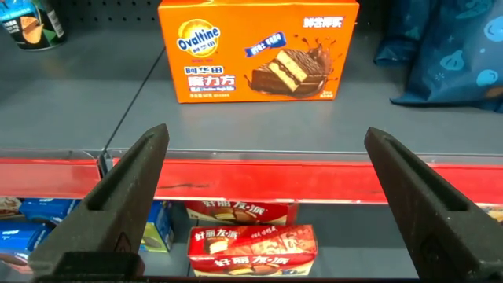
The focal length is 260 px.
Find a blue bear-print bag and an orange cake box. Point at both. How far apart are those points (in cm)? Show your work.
Blue bear-print bag: pixel (457, 73), depth: about 23.7 cm
Orange cake box: pixel (257, 50), depth: about 24.4 cm
Offset in the image plane: about 18.6 cm
Depth offset = 24.4 - 23.7 = 0.7 cm
Distance = sqrt(offset in the image plane^2 + depth offset^2) = sqrt(18.6^2 + 0.7^2) = 18.6 cm
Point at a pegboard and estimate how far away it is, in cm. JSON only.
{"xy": [84, 14], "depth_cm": 43.9}
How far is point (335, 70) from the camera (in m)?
0.26
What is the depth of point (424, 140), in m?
0.23
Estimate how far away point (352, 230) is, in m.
0.59
